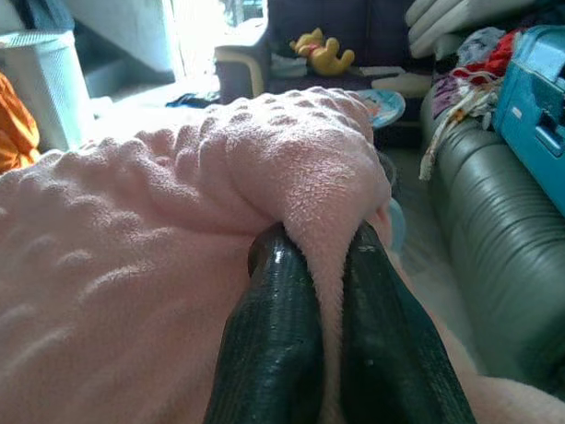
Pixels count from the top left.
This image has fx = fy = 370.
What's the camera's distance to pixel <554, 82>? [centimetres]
74.6
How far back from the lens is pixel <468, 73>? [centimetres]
117.2
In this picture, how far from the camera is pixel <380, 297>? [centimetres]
6.2
